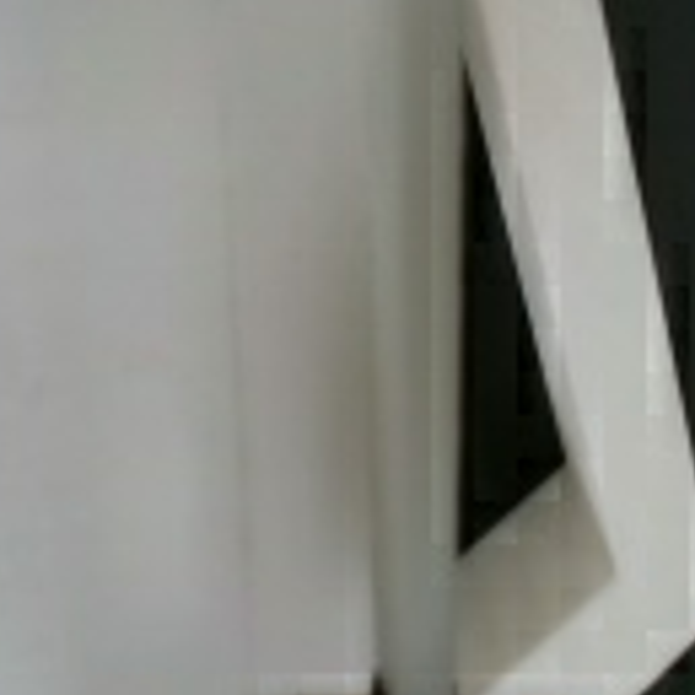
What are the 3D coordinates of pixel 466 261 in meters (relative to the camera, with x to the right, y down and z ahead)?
(0.023, -0.009, 0.165)

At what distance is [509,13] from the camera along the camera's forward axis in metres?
0.157

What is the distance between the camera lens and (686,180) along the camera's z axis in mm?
198

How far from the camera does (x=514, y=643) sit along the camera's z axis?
0.191 m

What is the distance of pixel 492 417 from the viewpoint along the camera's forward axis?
0.650ft

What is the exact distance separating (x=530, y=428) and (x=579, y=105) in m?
0.057

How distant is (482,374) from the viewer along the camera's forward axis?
187mm

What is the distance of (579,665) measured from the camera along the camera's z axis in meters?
0.192

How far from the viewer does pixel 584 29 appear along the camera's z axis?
15.9cm

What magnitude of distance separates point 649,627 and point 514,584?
3.0 cm

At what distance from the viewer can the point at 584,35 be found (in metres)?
0.160

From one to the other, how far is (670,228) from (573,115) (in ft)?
0.163

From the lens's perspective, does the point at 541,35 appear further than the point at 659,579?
No

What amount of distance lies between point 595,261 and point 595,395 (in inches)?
0.68

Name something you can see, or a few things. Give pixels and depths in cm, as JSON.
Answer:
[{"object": "thin white wall", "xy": [514, 212], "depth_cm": 17.0}]

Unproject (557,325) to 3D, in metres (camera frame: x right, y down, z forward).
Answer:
(0.043, -0.002, 0.174)
